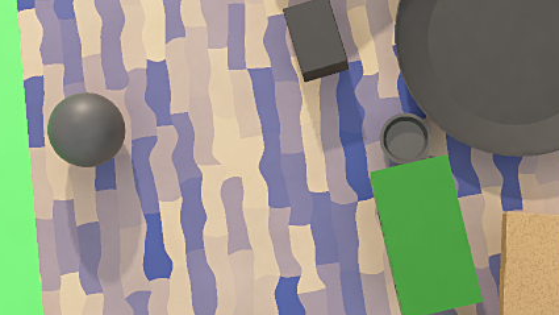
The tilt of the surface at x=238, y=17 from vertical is 90 degrees.
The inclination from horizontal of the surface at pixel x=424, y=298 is 0 degrees.
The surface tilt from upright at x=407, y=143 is 90 degrees.
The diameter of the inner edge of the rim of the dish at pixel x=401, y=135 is 4.5 cm.
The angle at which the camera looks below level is 81 degrees.
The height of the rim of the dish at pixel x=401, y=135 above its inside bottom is 0.9 cm.
